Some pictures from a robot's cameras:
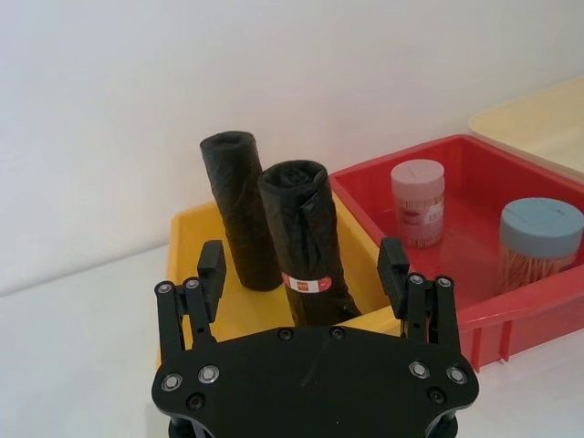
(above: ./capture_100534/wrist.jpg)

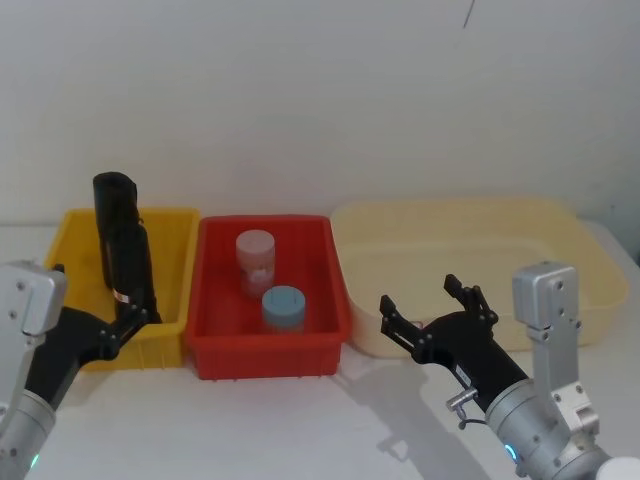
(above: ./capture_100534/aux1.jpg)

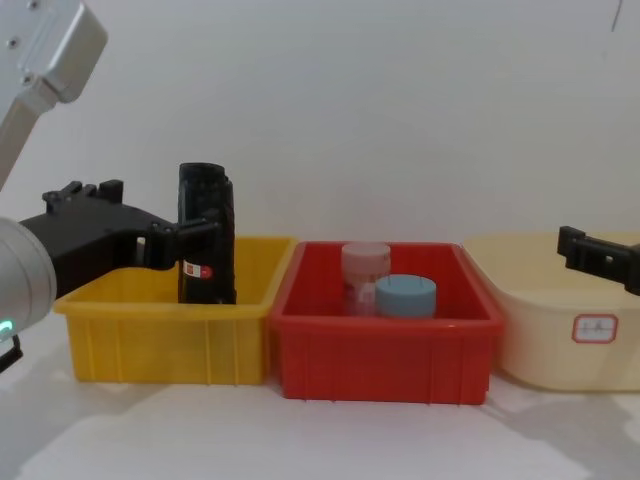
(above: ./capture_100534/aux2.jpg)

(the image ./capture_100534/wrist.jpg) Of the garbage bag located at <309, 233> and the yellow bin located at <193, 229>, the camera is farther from the yellow bin.
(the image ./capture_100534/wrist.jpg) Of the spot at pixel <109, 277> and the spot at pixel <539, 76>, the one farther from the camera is the spot at pixel <539, 76>.
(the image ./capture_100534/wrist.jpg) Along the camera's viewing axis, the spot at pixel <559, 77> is 534 mm out.
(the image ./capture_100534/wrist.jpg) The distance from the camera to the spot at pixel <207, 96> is 439 mm.
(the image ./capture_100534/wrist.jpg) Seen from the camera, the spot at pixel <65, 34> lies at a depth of 373 mm.
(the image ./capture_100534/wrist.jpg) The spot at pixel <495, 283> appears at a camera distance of 311 mm.
